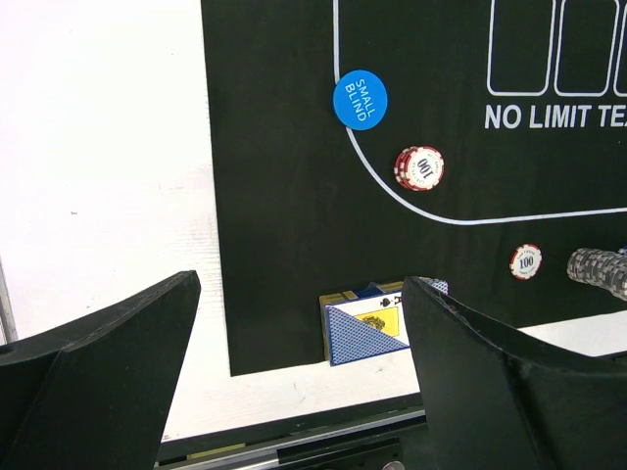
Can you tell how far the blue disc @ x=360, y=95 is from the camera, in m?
0.33 m, roughly.

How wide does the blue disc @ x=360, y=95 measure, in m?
I'd say 0.05 m.

